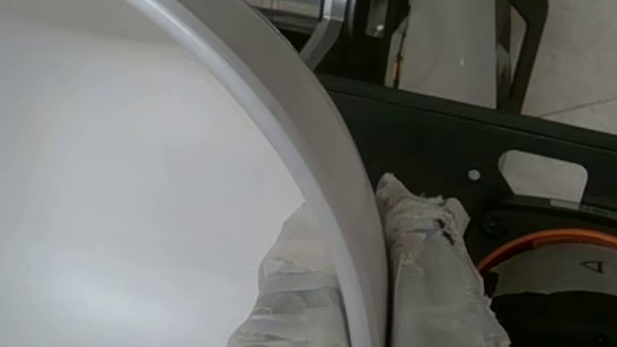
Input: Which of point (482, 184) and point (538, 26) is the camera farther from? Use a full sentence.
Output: Between point (482, 184) and point (538, 26), the greater distance from the camera belongs to point (538, 26).
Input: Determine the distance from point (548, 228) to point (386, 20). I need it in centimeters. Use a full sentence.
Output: In the real scene, point (548, 228) and point (386, 20) are separated by 63.4 cm, point to point.
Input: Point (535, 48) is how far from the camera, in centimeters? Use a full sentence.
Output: Measured from the camera, point (535, 48) is 81.8 cm away.
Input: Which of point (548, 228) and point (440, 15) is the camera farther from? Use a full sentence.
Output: Of point (548, 228) and point (440, 15), the one with the larger depth is point (440, 15).
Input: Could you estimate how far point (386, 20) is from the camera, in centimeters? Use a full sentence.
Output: Judging by eye, point (386, 20) is 87.0 cm from the camera.
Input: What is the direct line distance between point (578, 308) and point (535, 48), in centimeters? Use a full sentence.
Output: Taking depth into account, point (578, 308) and point (535, 48) are 65.3 cm apart.
